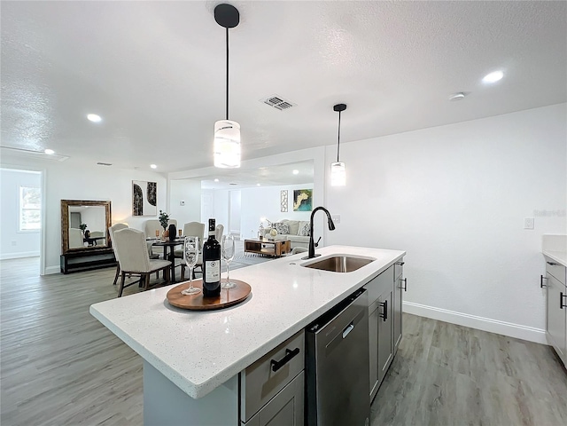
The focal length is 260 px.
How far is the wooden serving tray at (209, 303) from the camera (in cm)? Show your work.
Edges: (166, 295), (249, 295)
Real span ≈ 36.9 cm
Apparent span = 249 − 166 = 83 px
Depth = focal length × real span ÷ apparent span = 260 × 36.9 ÷ 83 = 115.6 cm
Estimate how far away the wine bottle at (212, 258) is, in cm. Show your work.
Edges: (211, 218), (211, 298)
Real span ≈ 35.3 cm
Apparent span = 298 − 218 = 80 px
Depth = focal length × real span ÷ apparent span = 260 × 35.3 ÷ 80 = 114.7 cm
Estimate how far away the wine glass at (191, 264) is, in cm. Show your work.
Edges: (191, 236), (191, 295)
Real span ≈ 30.1 cm
Apparent span = 295 − 236 = 59 px
Depth = focal length × real span ÷ apparent span = 260 × 30.1 ÷ 59 = 132.6 cm
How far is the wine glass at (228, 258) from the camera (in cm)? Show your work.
Edges: (228, 234), (228, 289)
Real span ≈ 28.7 cm
Apparent span = 289 − 234 = 55 px
Depth = focal length × real span ÷ apparent span = 260 × 28.7 ÷ 55 = 135.7 cm
